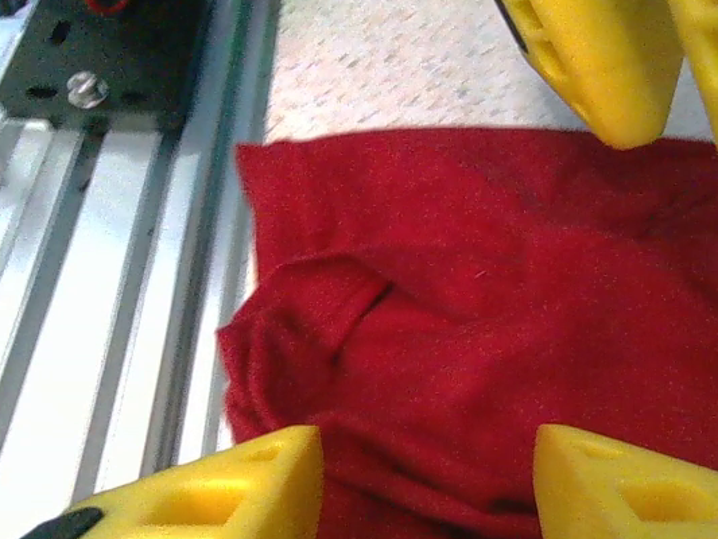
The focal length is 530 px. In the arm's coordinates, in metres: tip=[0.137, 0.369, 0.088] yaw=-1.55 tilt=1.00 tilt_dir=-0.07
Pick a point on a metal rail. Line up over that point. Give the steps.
Metal rail: at (117, 231)
Going straight down, the gripper lands at: (402, 488)
Gap right in the picture: about -0.103 m
Gap up in the picture: about 0.088 m
Picture right, in the arm's axes = (cos(yaw), sin(yaw)) = (cos(-1.55), sin(-1.55)) = (0.021, -1.000)
Picture up, in the arm's axes = (-sin(yaw), cos(yaw)) = (1.000, 0.021)
Move = gap right * picture right + gap up * picture up = -0.103 * (0.021, -1.000) + 0.088 * (1.000, 0.021) = (0.086, 0.105) m
Target = tip + move = (0.137, 0.369) + (0.086, 0.105) = (0.223, 0.474) m
Length of the move = sqrt(0.086^2 + 0.105^2) = 0.136 m
Lined up to begin with (within 0.02 m)? 0.136 >= 0.02, so no
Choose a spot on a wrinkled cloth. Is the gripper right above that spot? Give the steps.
Wrinkled cloth: at (470, 286)
Going straight down, the gripper lands at: (402, 488)
Gap right in the picture: about 0.021 m
Gap up in the picture: about 0.060 m
Picture right, in the arm's axes = (cos(yaw), sin(yaw)) = (cos(-1.55), sin(-1.55)) = (0.021, -1.000)
Picture up, in the arm's axes = (-sin(yaw), cos(yaw)) = (1.000, 0.021)
Move = gap right * picture right + gap up * picture up = 0.021 * (0.021, -1.000) + 0.060 * (1.000, 0.021) = (0.060, -0.020) m
Target = tip + move = (0.137, 0.369) + (0.060, -0.020) = (0.197, 0.349) m
Length of the move = sqrt(0.060^2 + (-0.020)^2) = 0.063 m
Lined up (within 0.02 m)? 0.063 >= 0.02, so no
